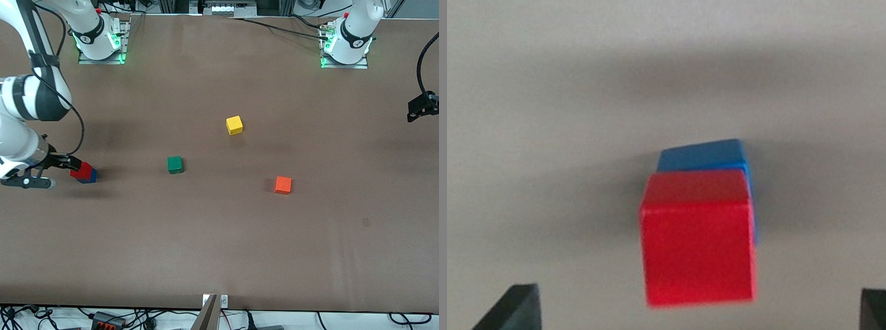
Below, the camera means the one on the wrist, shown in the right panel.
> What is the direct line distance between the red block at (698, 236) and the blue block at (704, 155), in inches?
They're about 3.0 inches apart.
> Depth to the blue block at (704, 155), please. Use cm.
30.9 centimetres or so.
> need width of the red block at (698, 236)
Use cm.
I'd put it at 4.8 centimetres.
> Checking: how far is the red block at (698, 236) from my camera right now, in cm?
About 24.0 centimetres.
